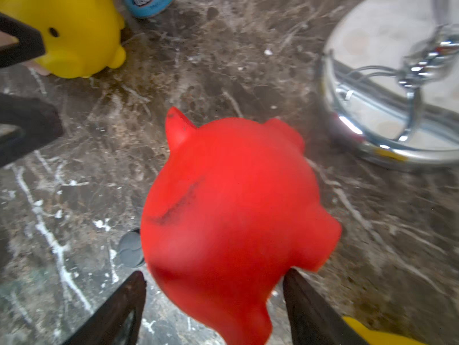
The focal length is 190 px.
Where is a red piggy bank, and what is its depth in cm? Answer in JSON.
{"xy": [236, 220], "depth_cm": 8.3}
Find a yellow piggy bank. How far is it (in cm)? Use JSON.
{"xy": [79, 26], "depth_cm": 18.4}
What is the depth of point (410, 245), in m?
0.144
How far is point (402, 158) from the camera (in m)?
0.139
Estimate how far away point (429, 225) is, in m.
0.143
